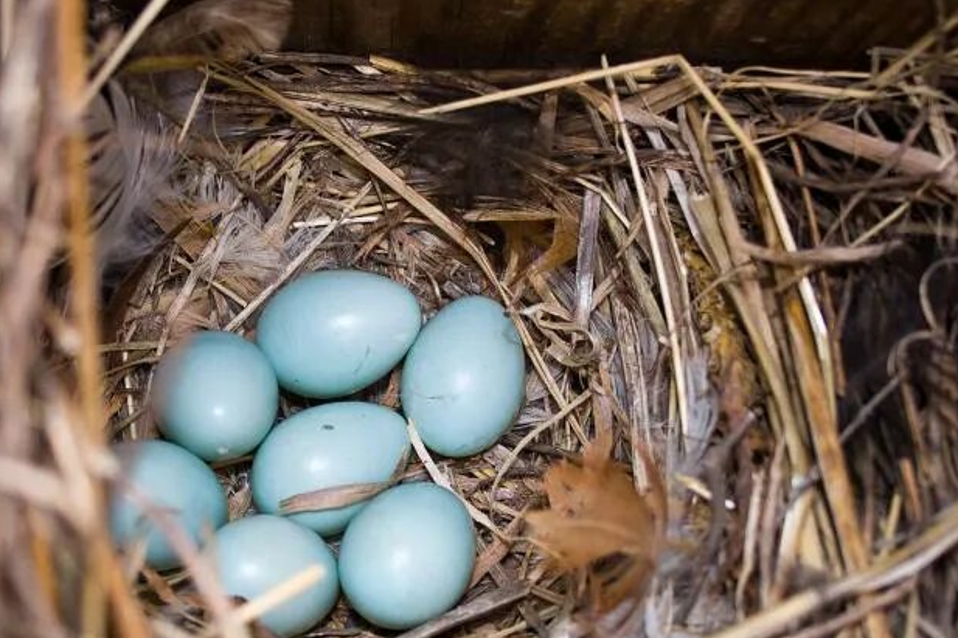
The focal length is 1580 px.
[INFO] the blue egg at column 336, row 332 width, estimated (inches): 0.7
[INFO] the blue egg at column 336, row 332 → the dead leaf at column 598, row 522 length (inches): 1.9
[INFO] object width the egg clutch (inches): 2.5
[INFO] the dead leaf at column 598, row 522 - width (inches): 0.7
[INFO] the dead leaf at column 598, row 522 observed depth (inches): 8.1
